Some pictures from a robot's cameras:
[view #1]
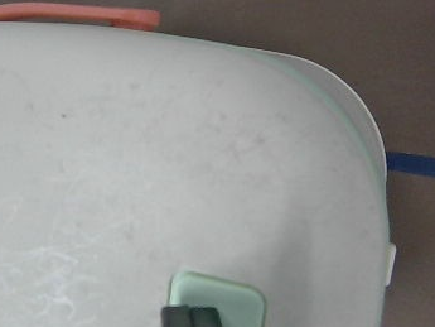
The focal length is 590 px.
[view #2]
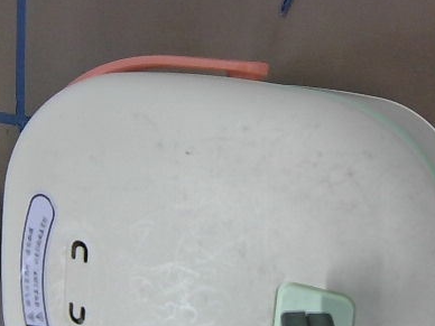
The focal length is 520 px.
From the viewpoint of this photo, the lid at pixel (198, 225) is 0.181 m away.
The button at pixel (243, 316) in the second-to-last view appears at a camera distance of 0.158 m.
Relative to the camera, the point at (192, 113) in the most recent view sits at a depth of 0.183 m.
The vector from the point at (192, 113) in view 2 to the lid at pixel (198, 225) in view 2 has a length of 0.039 m.
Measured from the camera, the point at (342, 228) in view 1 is 0.157 m away.
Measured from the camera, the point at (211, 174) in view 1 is 0.156 m away.
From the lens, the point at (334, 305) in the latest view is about 0.162 m away.
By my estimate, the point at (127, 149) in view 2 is 0.193 m from the camera.
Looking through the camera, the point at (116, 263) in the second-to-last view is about 0.165 m away.
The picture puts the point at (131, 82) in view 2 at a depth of 0.200 m.
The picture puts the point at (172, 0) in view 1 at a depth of 0.341 m.
